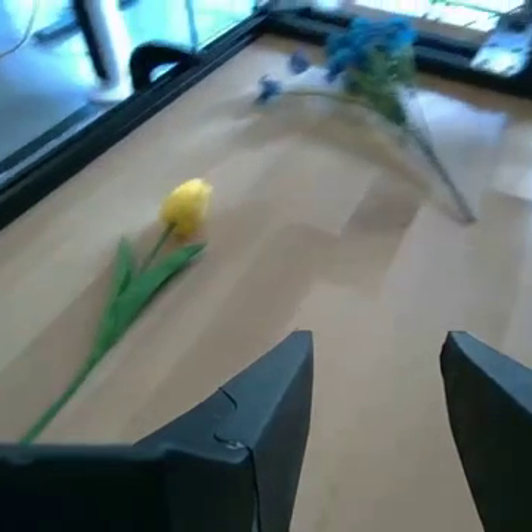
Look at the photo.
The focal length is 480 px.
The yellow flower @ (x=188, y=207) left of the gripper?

yes

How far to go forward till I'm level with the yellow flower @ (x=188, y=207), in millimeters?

In the gripper's forward direction, the gap from the tips to the yellow flower @ (x=188, y=207) measures 257 millimeters.

